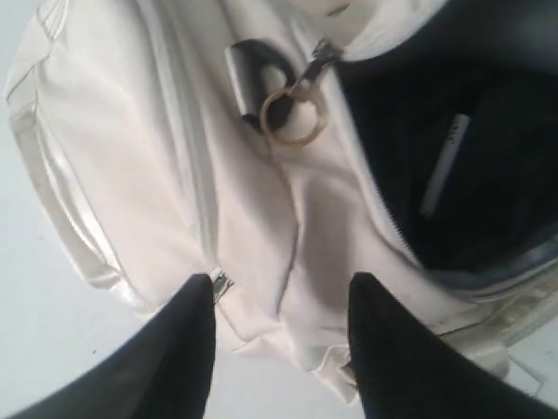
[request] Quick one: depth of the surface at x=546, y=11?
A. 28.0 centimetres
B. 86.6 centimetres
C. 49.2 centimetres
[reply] A.
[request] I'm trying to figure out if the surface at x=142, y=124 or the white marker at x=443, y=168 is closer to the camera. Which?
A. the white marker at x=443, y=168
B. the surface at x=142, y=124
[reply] B.
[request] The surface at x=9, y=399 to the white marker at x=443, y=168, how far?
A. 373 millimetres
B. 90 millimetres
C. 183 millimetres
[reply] A.
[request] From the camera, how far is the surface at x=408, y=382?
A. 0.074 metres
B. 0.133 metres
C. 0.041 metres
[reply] A.
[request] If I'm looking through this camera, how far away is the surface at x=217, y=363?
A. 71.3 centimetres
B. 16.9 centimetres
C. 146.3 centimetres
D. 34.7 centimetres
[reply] D.
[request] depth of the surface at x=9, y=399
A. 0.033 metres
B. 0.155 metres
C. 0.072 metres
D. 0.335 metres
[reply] D.
